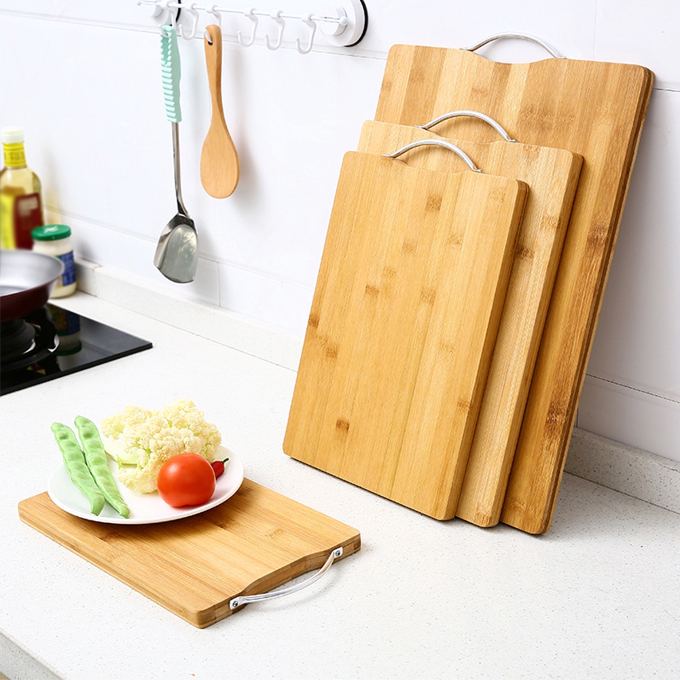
Could you tell me whether the cauliflower floret seen at <155, 440> would fit into a gap 0.2 meters wide? Answer yes or no.
Yes.
What's the physical length of the spatula with green handle seen at <180, 225>?
0.35 meters.
How long is the wooden spoon seen at <218, 130> please?
0.22 meters.
How far should the jaws open to grab the green pea pod seen at <100, 464>?
0.02 meters.
